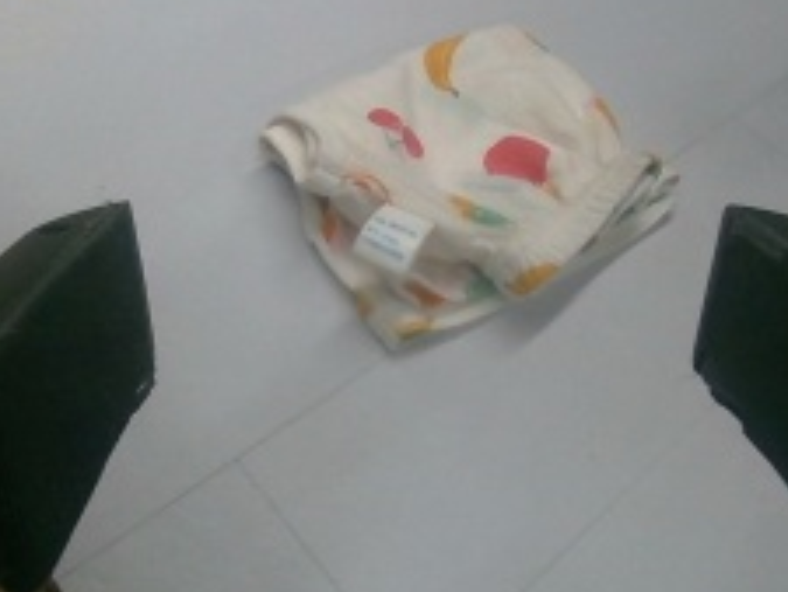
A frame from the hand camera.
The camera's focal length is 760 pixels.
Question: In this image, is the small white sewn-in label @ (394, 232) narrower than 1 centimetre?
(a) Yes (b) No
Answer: (b)

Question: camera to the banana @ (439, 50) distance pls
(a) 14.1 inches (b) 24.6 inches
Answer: (a)

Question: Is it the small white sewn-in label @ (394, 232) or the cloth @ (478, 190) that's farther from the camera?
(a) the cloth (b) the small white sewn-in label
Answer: (a)

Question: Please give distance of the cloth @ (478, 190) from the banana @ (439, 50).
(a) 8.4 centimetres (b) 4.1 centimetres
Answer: (a)

